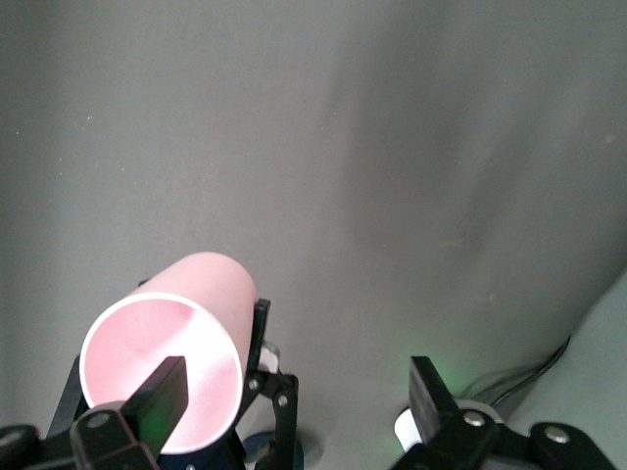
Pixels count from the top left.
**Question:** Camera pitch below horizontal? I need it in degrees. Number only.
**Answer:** 65

